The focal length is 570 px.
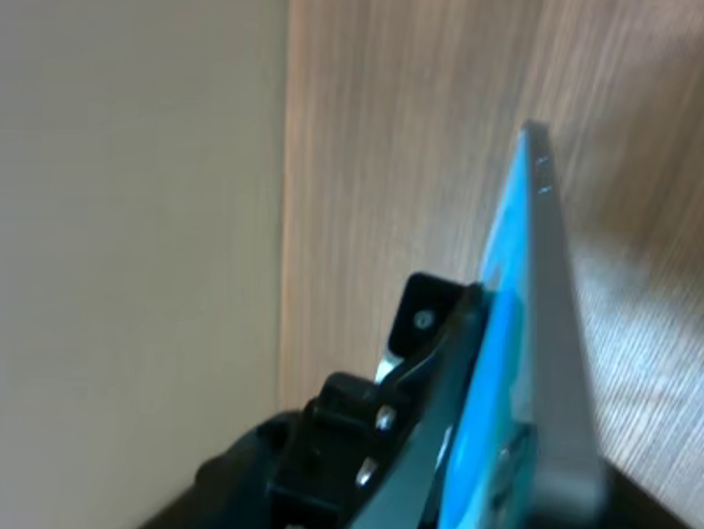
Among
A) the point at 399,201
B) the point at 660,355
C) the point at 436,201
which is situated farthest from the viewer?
the point at 399,201

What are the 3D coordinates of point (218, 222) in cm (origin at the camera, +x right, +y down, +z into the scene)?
(-12.1, -3.9, 54.5)

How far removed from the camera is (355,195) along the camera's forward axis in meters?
0.48

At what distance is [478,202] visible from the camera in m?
0.38

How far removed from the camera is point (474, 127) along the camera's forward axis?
1.191 ft

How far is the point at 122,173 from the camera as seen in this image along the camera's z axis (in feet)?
1.52

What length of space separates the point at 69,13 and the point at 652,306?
40.4 centimetres

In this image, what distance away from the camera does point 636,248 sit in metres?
0.30

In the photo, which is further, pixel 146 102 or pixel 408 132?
pixel 146 102

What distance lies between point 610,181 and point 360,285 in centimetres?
26.4

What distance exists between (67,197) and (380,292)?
9.89 inches

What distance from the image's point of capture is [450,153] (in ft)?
1.27

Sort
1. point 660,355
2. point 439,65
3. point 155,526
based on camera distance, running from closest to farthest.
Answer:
point 155,526, point 660,355, point 439,65

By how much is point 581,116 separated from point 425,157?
0.13 m

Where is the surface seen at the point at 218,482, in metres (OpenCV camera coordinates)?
(-0.018, 0.030, 0.080)

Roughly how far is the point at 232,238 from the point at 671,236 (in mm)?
399

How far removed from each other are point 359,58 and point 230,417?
0.46 metres

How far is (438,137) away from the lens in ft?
1.28

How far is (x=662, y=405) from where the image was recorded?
31.7 cm

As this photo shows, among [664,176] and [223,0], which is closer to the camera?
[664,176]

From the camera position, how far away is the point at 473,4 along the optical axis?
0.34m

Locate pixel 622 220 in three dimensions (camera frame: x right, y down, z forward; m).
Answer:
(0.151, -0.025, 0.302)
